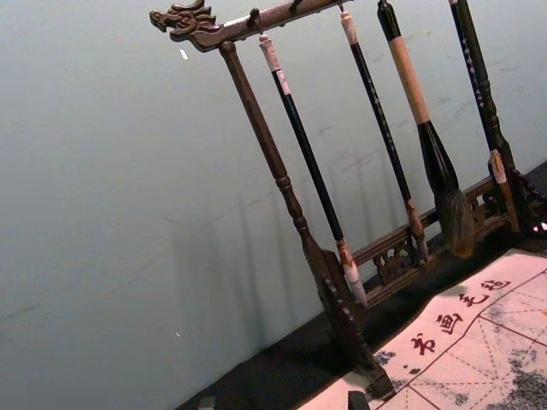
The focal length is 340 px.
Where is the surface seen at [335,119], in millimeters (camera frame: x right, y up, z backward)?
(74, 99, -411)

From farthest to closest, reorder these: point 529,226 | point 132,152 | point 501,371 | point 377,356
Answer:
point 132,152 → point 529,226 → point 377,356 → point 501,371

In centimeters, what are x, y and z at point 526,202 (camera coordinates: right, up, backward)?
(21.9, -0.3, -29.1)

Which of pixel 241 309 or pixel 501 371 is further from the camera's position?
pixel 241 309

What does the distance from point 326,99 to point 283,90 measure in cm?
16.9

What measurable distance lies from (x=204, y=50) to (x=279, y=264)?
253 mm

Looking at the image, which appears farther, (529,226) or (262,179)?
(262,179)

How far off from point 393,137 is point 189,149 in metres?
0.262

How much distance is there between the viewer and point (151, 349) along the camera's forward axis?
0.372 m

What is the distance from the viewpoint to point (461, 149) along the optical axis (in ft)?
1.556

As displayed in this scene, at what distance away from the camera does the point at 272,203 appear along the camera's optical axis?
0.400 metres

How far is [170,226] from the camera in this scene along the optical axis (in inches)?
14.33

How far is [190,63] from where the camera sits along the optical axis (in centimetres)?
34.6

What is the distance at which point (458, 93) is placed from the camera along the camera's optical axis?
18.27 inches

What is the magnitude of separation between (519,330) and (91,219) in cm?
37.1

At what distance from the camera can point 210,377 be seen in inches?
14.93

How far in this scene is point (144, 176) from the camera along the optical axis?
0.347 m

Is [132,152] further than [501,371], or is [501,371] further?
[132,152]

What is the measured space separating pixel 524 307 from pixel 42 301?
0.419 meters

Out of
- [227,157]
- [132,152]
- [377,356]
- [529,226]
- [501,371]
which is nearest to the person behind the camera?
[501,371]

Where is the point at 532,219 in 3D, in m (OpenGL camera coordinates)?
(0.220, -0.017, -0.285)

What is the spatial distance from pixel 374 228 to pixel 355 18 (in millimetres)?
259

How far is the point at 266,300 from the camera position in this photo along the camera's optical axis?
396 millimetres
